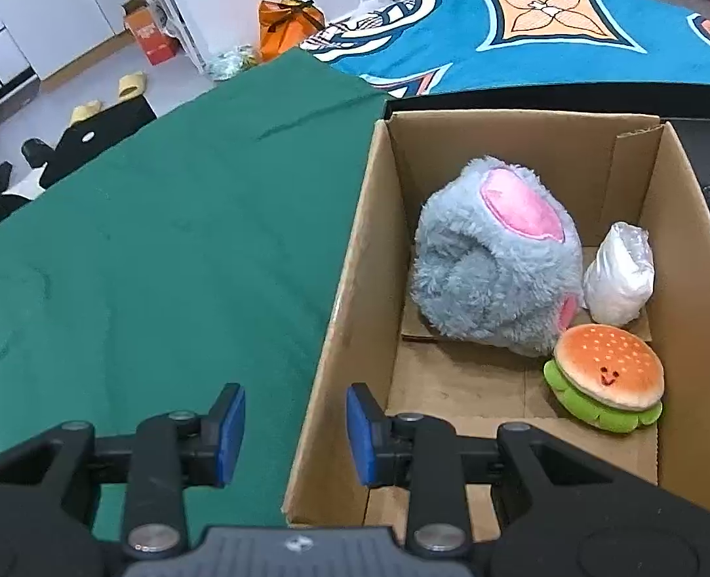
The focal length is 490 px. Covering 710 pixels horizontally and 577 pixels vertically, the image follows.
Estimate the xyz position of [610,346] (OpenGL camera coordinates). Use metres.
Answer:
(0.118, -0.027, -0.200)

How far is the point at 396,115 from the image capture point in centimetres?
23.3

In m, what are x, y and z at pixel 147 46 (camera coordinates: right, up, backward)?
(-0.850, 1.022, -1.727)

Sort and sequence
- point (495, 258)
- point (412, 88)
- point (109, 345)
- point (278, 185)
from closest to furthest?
point (495, 258), point (109, 345), point (278, 185), point (412, 88)

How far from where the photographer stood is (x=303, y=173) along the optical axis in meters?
0.399

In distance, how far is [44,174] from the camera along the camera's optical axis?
1.020m

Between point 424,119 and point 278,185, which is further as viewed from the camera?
point 278,185

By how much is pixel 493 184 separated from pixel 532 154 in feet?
0.133

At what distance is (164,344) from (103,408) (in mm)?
65

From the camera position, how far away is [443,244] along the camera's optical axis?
0.224m

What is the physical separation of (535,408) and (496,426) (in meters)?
0.023

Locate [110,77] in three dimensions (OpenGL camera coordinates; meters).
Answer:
(-1.115, 0.990, -1.900)

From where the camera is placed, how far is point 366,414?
11.2 cm

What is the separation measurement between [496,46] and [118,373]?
0.469 metres

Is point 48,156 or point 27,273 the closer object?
point 27,273

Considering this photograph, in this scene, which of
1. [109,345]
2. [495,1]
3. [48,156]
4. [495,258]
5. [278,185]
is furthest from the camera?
[48,156]

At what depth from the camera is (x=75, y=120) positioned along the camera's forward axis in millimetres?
1561

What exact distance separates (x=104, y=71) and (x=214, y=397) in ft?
7.631

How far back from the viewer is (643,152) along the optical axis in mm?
213

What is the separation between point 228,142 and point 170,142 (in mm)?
81

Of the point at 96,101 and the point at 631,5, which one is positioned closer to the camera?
the point at 631,5

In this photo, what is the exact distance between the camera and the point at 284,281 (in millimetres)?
333

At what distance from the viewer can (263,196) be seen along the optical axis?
39.3 centimetres
